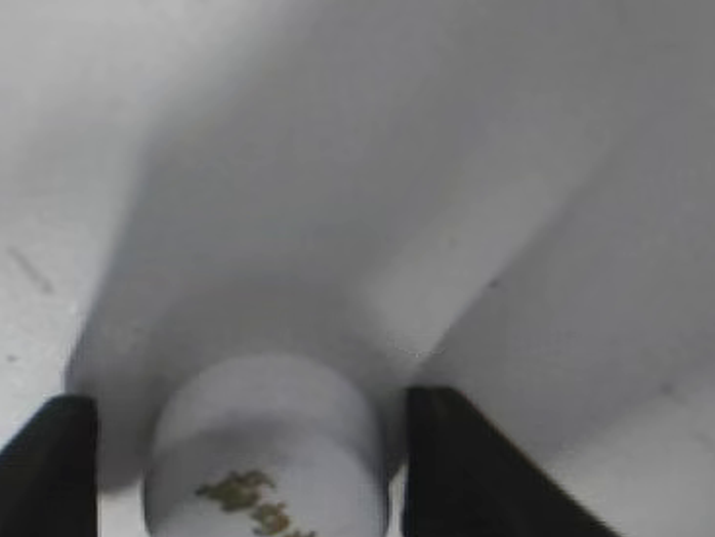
- sensor-to-cap at (266, 493) distance (inches): 4
- depth to the surface at (467, 528) (inches): 4
- the surface at (327, 522) observed depth (inches): 4
- depth reading for the surface at (213, 196) (inches): 4
- point-to-point distance the surface at (215, 245)–the cap at (266, 493) (inches): 1
- the surface at (532, 405) observed depth (inches): 4
- the surface at (215, 245) depth from viewpoint (inches): 4
